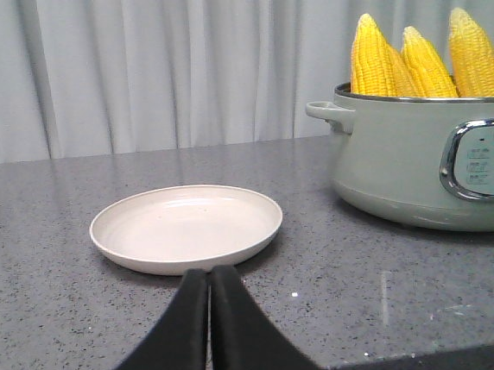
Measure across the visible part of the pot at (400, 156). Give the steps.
Real span: about 12.1 cm
Opposite edges: (394, 221), (406, 97)
Span in pixels = sqrt((406 - 394)^2 + (221 - 97)^2) = 125 px
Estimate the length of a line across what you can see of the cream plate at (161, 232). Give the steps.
Real span: about 18.5 cm
Opposite edges: (92, 240), (282, 219)
Span in pixels = sqrt((282 - 92)^2 + (240 - 219)^2) = 191 px
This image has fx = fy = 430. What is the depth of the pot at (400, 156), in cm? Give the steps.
Depth = focal length * real span / span in pixels = 430 * 12.1 / 125 = 41.6 cm
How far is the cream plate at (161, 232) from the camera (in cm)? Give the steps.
Depth = focal length * real span / span in pixels = 430 * 18.5 / 191 = 41.6 cm
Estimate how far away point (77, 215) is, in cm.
54.1
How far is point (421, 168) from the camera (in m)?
0.392
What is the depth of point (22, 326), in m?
0.328
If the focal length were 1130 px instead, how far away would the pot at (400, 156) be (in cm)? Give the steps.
Depth = focal length * real span / span in pixels = 1130 * 12.1 / 125 = 109.4 cm
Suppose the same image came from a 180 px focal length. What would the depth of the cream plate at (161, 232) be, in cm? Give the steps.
Depth = focal length * real span / span in pixels = 180 * 18.5 / 191 = 17.4 cm
